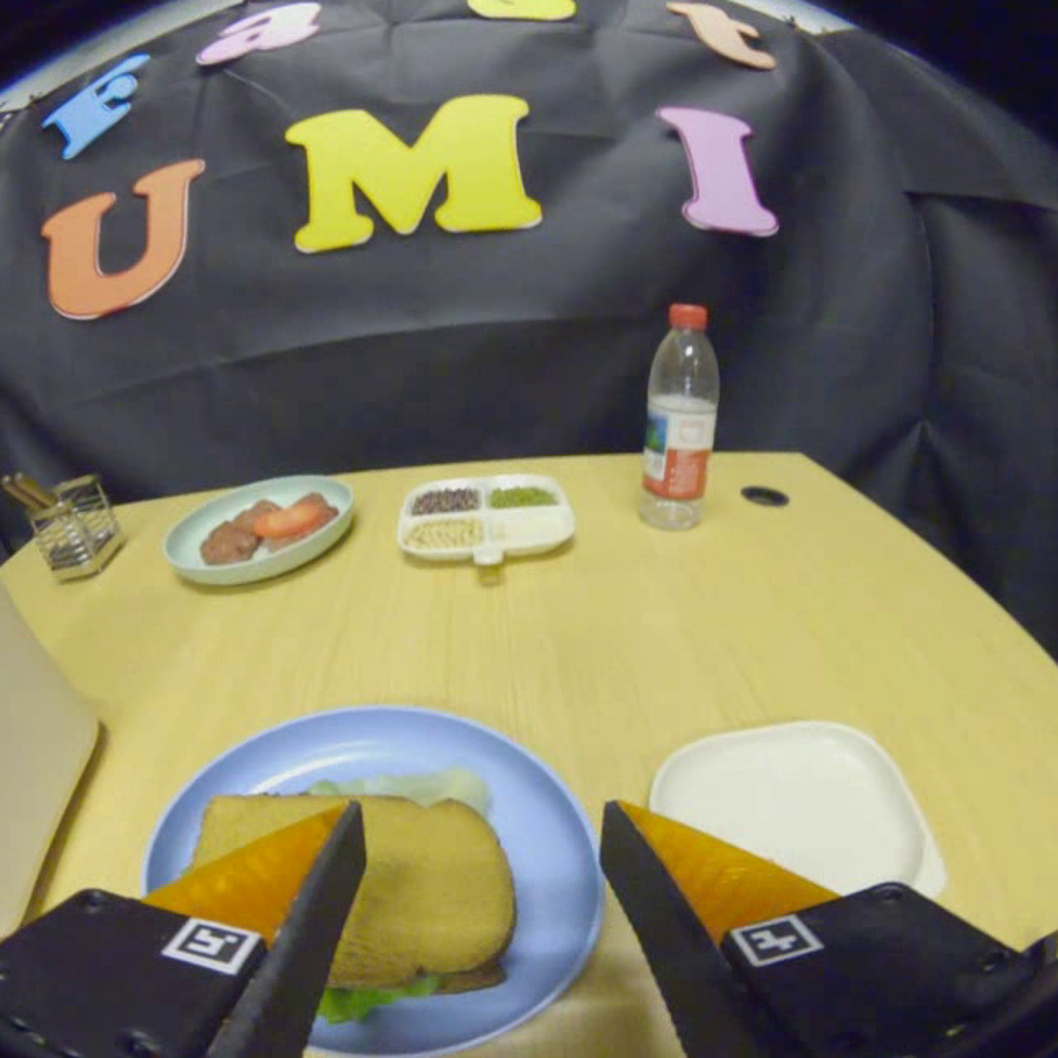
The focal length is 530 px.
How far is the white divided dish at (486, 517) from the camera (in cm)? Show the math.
True size ≈ 16.3 cm
Opposite edges: (398, 527), (573, 516)
Size in pixels = √((573 − 398)² + (527 − 516)²) = 175 px
Depth = focal length × true size / size in pixels = 530 × 16.3 / 175 = 49.4 cm
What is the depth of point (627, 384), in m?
0.733
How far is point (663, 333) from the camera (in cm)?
68.7
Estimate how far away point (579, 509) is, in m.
0.525
